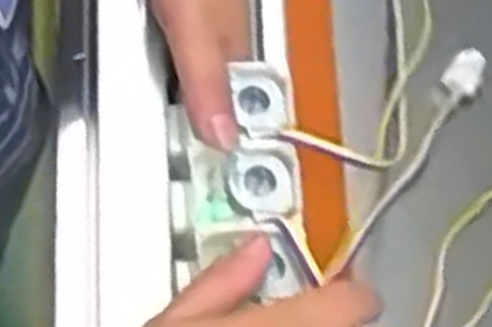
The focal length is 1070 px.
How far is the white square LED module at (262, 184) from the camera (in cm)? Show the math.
Endpoints: (258, 146), (258, 219)
Real size ~ 2.9 cm
Size in pixels = 219 - 146 = 73 px
Distance from the camera = focal length * real size / size in pixels = 1070 * 2.9 / 73 = 42.5 cm
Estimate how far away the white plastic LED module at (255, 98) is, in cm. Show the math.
Endpoints: (258, 61), (258, 135)
Real size ~ 3.0 cm
Size in pixels = 135 - 61 = 74 px
Distance from the camera = focal length * real size / size in pixels = 1070 * 3.0 / 74 = 43.4 cm
